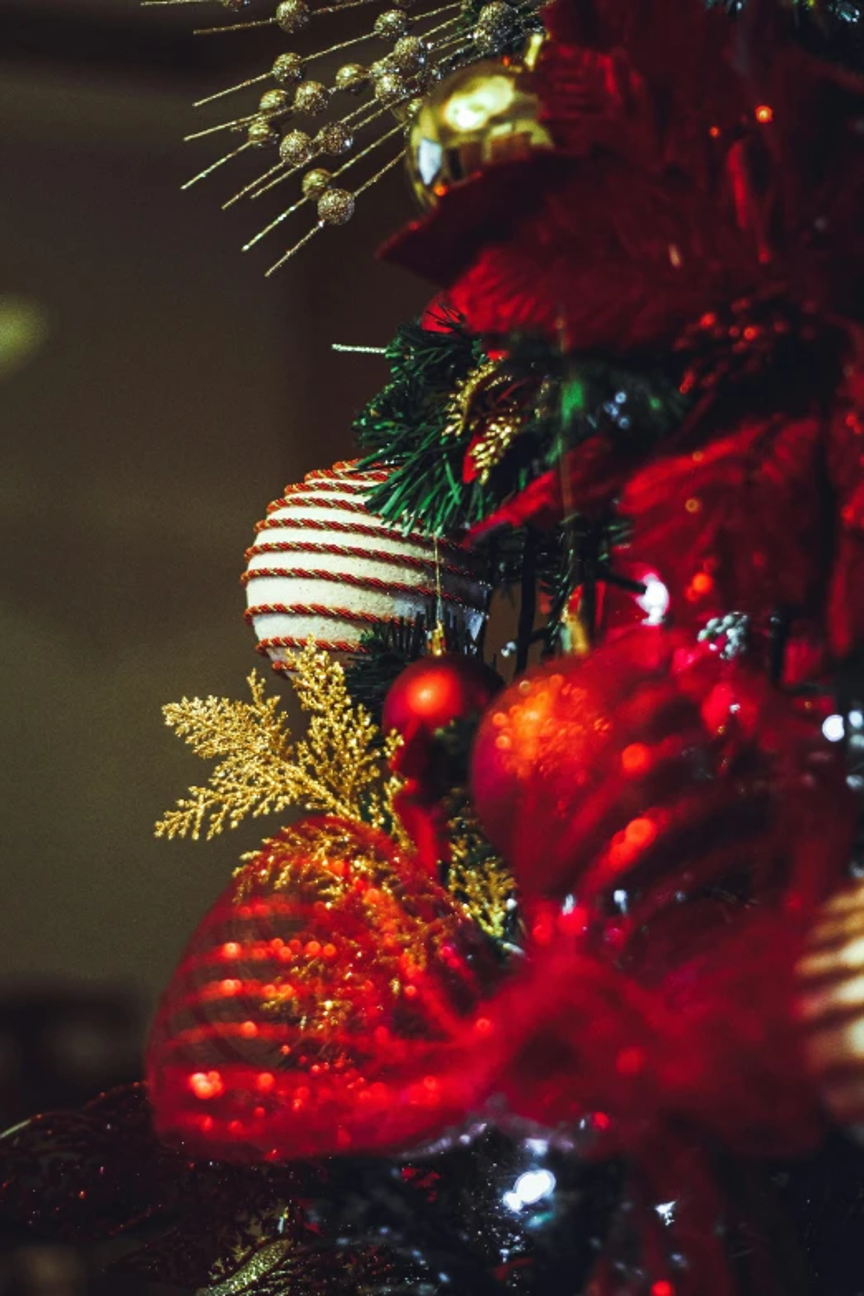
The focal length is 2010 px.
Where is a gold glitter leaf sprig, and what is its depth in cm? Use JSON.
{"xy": [280, 758], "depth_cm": 65.6}
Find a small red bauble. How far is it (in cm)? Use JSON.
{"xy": [434, 704], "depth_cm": 61.8}
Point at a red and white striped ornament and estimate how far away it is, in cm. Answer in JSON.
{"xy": [348, 570], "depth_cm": 71.8}
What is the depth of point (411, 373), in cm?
68.4
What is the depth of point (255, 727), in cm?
66.8
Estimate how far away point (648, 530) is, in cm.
50.2
